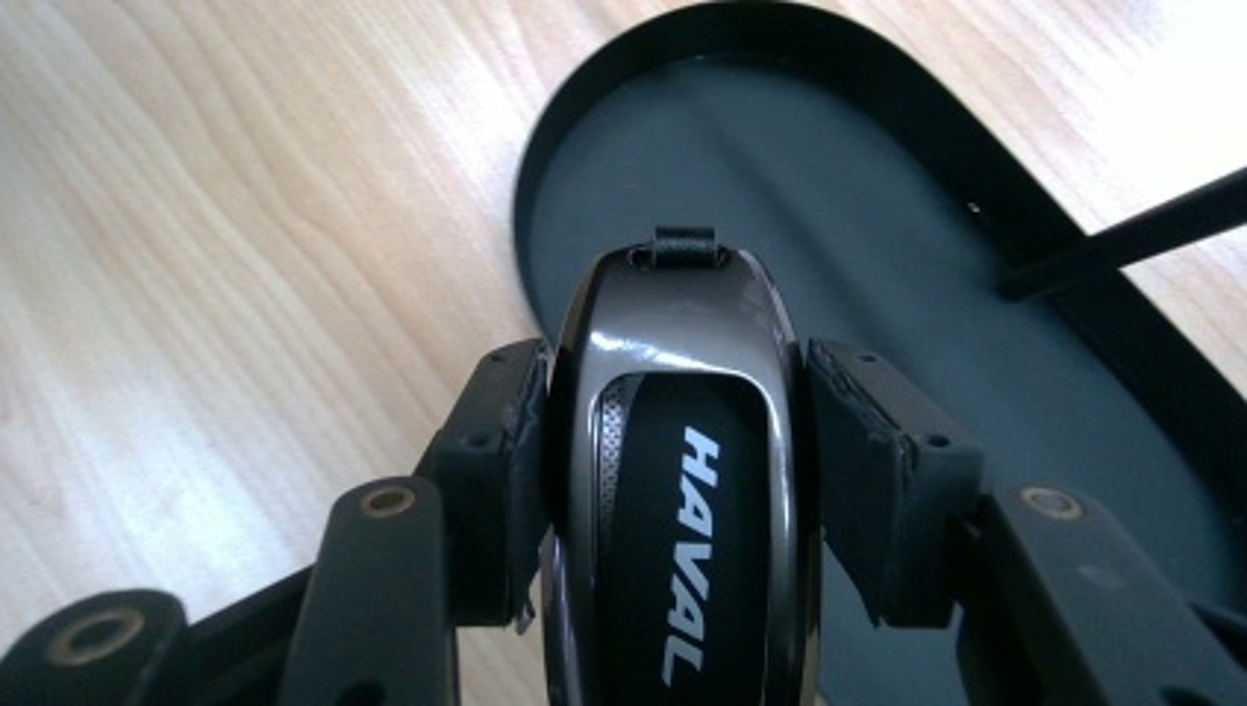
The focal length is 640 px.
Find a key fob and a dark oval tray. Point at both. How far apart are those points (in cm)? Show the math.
Key fob: pixel (680, 554), depth ≈ 8.3 cm
Dark oval tray: pixel (751, 125), depth ≈ 23.5 cm
Offset across the image ≈ 11.7 cm
Depth offset = 23.5 - 8.3 = 15.2 cm
Total distance = sqrt(offset across the image^2 + depth offset^2) = sqrt(11.7^2 + 15.2^2) = 19.2 cm
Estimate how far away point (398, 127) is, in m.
0.237
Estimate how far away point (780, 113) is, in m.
0.236
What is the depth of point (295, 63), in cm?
24.2
